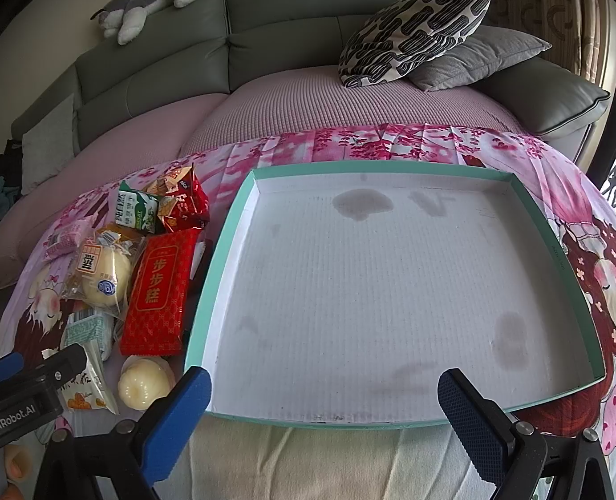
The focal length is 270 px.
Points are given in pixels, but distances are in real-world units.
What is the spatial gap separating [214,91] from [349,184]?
868 millimetres

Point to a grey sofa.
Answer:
[272, 33]

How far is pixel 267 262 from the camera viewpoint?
0.23 metres

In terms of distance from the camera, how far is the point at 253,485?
115 millimetres

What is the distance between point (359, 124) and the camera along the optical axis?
0.41 metres

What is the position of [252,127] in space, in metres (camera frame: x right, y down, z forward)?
(-0.101, -0.226, 0.457)

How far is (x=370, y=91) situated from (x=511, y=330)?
498 millimetres

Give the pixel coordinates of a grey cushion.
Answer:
(477, 55)

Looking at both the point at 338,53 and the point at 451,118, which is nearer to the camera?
the point at 451,118

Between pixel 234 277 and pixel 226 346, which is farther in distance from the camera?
pixel 234 277

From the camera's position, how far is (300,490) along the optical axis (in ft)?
0.36

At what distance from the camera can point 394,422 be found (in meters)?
0.13

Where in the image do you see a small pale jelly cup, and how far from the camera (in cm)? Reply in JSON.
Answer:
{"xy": [143, 384], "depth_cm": 13.8}

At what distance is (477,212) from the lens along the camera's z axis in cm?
23.8

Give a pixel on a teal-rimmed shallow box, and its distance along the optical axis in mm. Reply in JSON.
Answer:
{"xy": [217, 278], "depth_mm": 197}

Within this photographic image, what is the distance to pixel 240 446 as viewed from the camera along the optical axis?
0.13 meters

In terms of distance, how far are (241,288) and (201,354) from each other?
0.07 meters

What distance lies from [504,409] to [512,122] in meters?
0.58

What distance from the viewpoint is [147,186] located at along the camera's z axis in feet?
0.97

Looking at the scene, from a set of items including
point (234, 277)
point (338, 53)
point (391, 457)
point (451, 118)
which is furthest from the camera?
point (338, 53)

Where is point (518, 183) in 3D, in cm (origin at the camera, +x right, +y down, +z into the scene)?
(22.6, -8.2, 22.8)

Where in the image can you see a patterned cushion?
(411, 28)
